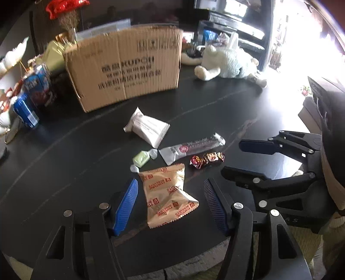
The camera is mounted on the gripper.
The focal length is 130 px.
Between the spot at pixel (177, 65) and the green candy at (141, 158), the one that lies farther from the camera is the spot at pixel (177, 65).
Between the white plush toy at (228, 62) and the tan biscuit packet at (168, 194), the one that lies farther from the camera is the white plush toy.
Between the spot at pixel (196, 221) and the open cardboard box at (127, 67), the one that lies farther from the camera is the open cardboard box at (127, 67).
